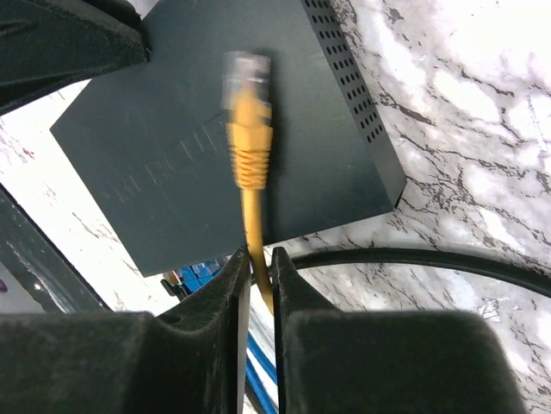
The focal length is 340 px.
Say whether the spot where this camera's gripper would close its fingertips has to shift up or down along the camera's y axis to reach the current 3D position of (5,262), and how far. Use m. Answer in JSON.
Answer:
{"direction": "down", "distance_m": 0.041}

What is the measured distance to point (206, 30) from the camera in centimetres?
11.3

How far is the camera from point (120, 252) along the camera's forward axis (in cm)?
25.5

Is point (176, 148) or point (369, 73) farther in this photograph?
point (176, 148)

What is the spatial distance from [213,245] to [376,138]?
0.291 ft

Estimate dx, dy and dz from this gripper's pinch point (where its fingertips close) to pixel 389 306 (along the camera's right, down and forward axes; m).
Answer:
(0.058, 0.026, 0.009)

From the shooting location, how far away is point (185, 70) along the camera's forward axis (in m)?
0.12

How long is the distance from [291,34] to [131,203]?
0.12 metres

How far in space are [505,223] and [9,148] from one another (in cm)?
33.9

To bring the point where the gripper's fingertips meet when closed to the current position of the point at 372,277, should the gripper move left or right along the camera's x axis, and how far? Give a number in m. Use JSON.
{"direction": "right", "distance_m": 0.049}

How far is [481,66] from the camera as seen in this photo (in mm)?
102

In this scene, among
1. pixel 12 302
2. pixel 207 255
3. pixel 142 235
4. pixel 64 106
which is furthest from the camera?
pixel 12 302

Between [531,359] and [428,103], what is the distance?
0.368 ft

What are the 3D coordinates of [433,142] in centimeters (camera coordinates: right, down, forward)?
(5.5, -2.3, 11.8)

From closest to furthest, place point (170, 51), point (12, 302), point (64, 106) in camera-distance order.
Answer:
point (170, 51) < point (64, 106) < point (12, 302)

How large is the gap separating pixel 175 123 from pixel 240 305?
0.09 meters

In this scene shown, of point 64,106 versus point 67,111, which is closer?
point 67,111

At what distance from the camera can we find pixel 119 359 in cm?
3.1

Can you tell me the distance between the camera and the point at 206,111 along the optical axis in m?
0.13

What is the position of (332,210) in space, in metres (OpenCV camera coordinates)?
(0.019, 0.000, 0.120)

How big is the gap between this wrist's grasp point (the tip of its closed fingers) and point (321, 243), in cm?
2.9

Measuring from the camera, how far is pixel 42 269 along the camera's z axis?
34.2cm

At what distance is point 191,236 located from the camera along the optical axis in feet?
0.54

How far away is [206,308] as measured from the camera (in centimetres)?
8.0

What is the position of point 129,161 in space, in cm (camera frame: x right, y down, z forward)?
(-7.2, -2.3, 16.2)

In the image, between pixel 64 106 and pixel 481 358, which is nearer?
pixel 481 358

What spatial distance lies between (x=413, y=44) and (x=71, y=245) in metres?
0.30
